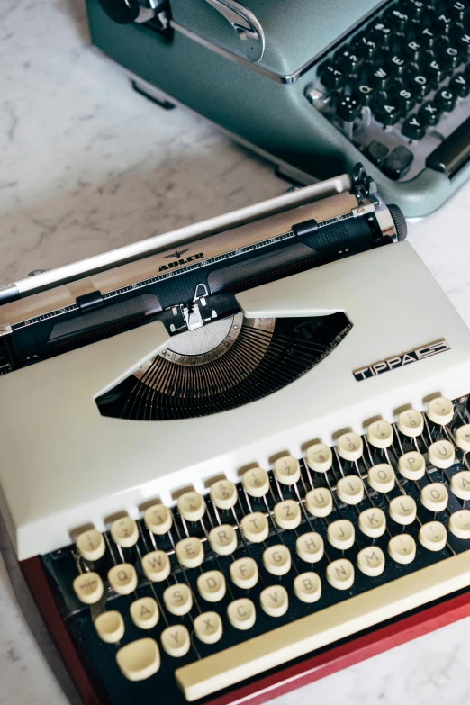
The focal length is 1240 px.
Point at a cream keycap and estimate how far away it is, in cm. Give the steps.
Location: (139, 659)
Edges: (121, 670), (158, 647)
Apparent size = √((158 − 121)² + (670 − 647)²) = 44 px
Physical size ≈ 2.2 cm
Distance from the camera = focal length × physical size / apparent size = 1240 × 2.2 / 44 = 62.0 cm
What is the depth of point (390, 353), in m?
0.691
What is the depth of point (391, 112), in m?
0.829
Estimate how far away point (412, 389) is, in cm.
68.9
